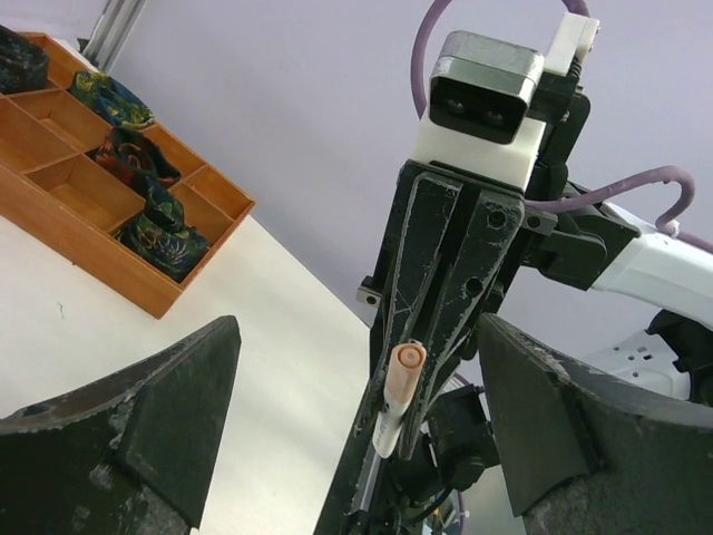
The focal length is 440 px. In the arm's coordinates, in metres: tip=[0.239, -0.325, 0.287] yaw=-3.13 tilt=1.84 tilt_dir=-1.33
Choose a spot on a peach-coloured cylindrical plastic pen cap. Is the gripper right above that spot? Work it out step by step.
Peach-coloured cylindrical plastic pen cap: at (407, 361)
Going straight down, the gripper lands: below the picture
Gap right in the picture ≈ 0.024 m
Gap up in the picture ≈ 0.000 m
Picture right, in the arm's axes = (cos(yaw), sin(yaw)) = (cos(-3.13), sin(-3.13)) = (-1.000, -0.012)
Picture up, in the arm's axes = (-sin(yaw), cos(yaw)) = (0.012, -1.000)
Move = gap right · picture right + gap up · picture up = 0.024 · (-1.000, -0.012) + 0.000 · (0.012, -1.000) = (-0.024, 0.000) m
New position = tip + move = (0.239, -0.325) + (-0.024, 0.000) = (0.215, -0.325) m
Distance to move = √((-0.024)² + 0.000²) = 0.024 m
Lined up (within 0.02 m)? 0.024 ≥ 0.02, so no
